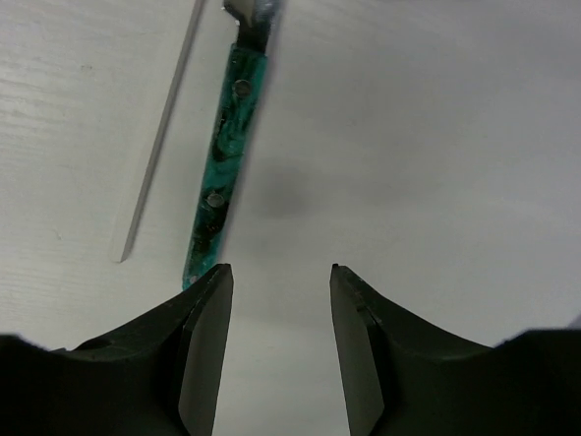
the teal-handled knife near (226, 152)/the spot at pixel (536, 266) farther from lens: the spot at pixel (536, 266)
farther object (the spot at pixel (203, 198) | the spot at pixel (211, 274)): the spot at pixel (203, 198)
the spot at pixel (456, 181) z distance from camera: 17.7 centimetres
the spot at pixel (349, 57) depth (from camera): 13.5 centimetres
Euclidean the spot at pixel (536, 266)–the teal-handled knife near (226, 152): 19.2 centimetres
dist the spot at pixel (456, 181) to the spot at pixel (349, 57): 7.9 centimetres
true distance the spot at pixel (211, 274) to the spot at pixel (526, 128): 14.3 centimetres
